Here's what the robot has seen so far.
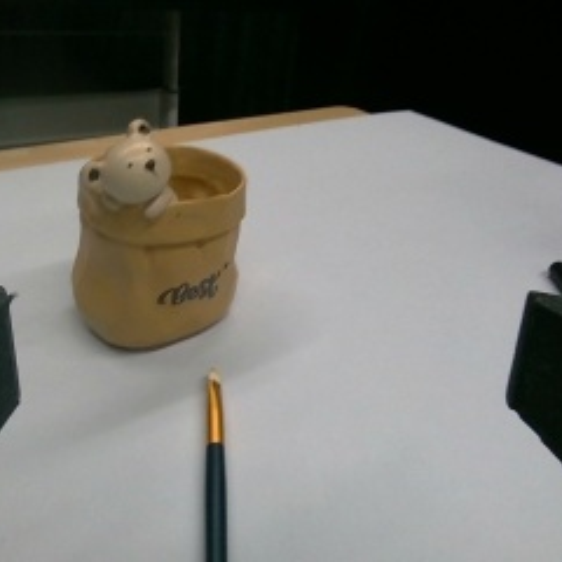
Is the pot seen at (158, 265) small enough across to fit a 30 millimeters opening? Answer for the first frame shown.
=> no
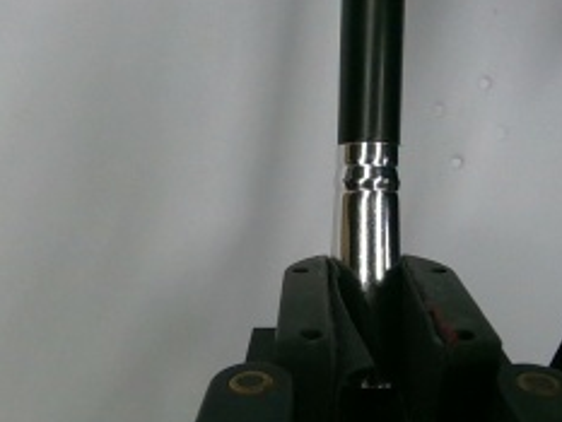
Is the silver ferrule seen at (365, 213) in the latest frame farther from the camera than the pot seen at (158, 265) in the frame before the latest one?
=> no
